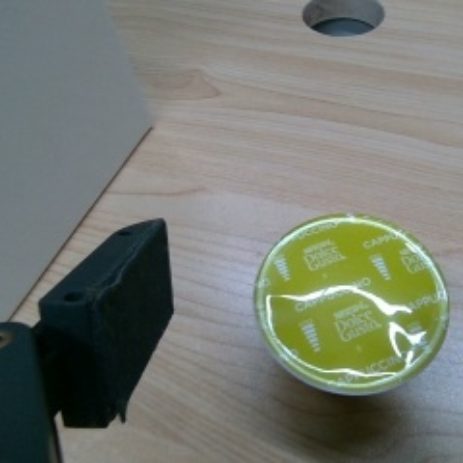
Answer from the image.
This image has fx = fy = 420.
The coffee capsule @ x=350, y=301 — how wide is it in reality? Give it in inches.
2.0 in
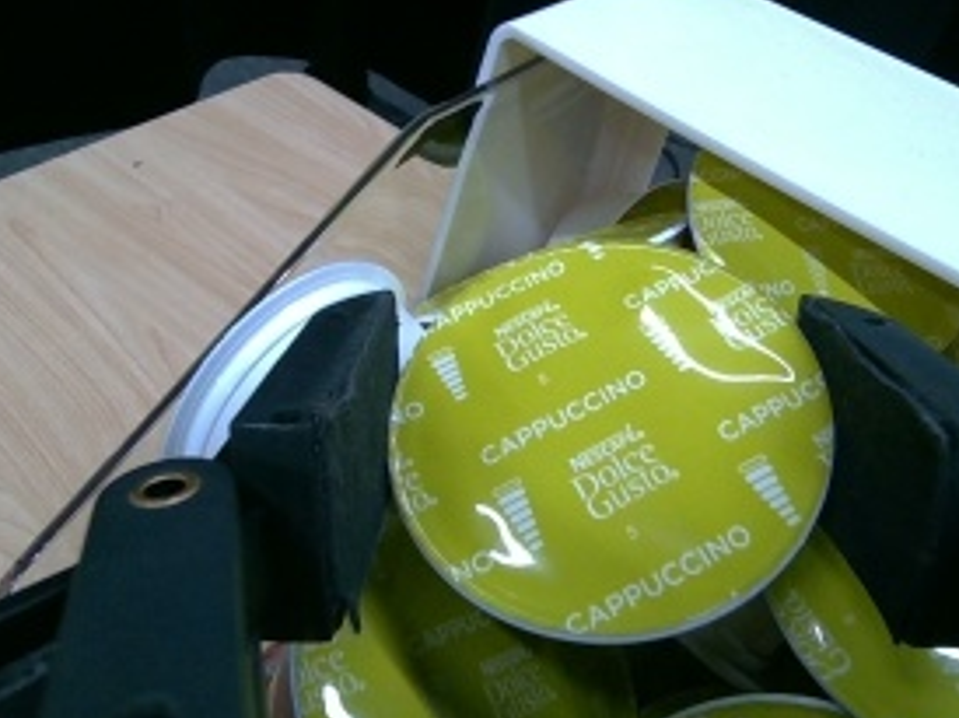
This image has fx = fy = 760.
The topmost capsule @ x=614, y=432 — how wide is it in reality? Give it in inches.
2.0 in
